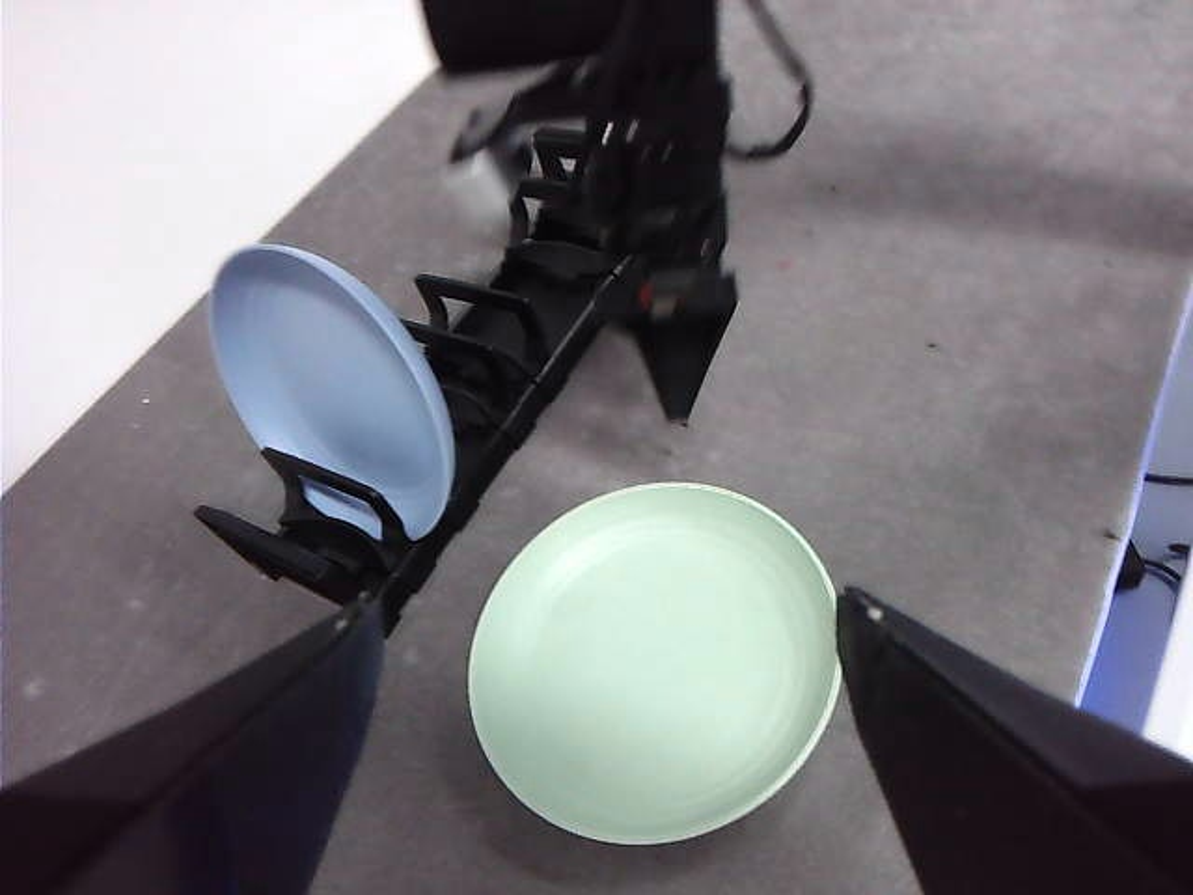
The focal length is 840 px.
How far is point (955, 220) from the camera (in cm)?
60.4
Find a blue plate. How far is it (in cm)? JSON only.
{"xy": [327, 383], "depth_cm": 53.6}
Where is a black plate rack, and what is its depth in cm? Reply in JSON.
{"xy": [513, 399], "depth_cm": 58.4}
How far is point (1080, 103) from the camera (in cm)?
64.4
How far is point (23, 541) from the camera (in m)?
0.667
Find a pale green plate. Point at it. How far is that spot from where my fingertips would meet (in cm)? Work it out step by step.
Where the fingertips would meet: at (610, 619), depth ≈ 13.3 cm
Pale green plate: at (653, 657), depth ≈ 46.5 cm
Ahead = object depth − fingertip depth = 46.5 − 13.3 = 33.2 cm
Right of the fingertips ≈ 2.3 cm
Down from the fingertips ≈ 8.8 cm
Distance = √(ahead² + right² + down²) = √(33.2² + 2.3² + 8.8²) = 34.4 cm
